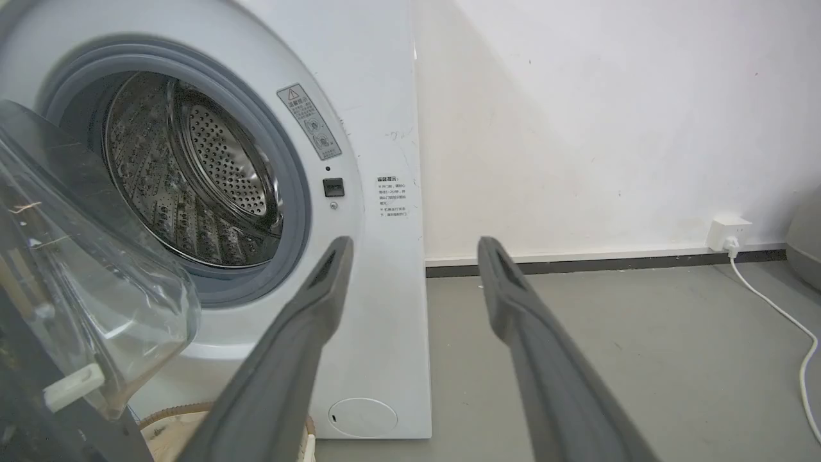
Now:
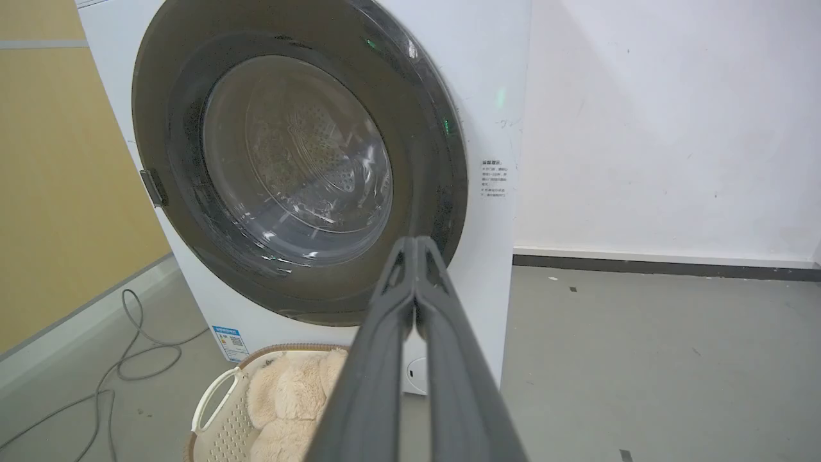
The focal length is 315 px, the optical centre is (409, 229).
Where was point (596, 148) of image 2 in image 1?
[509, 156]
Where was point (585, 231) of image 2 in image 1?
[508, 238]
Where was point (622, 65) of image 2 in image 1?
[525, 75]
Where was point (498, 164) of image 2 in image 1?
[394, 180]
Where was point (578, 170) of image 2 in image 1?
[495, 178]
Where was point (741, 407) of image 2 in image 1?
[663, 395]
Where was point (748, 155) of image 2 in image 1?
[643, 156]
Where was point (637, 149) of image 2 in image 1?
[546, 156]
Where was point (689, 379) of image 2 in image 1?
[614, 374]
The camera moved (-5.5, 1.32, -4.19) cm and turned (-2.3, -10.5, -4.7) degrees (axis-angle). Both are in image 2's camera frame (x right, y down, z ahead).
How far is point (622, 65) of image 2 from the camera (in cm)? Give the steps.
Same point in image 1: (525, 75)
Lens distortion: small
Corrected for the turn = (525, 75) rotated by (2.3, 10.5, 4.7) degrees = (614, 57)
Parallax in x = 614 - 622 = -8 px, too small to triangulate
Estimated depth ≈ 69.3 cm
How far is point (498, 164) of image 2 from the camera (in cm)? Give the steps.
Same point in image 1: (394, 180)
Lens distortion: small
Corrected for the turn = (394, 180) rotated by (2.3, 10.5, 4.7) degrees = (457, 168)
Parallax in x = 457 - 498 = -41 px
Pixels from centre = 457 - 409 = 48 px
Depth = (focal length × move right - pixels from centre × move ahead) / parallax = (315 × (-5.5) - 48 × (-4.19)) / (-41) = (-1732.5 - (-201.12)) / (-41) = -1531.38 / (-41) = 37.4 cm
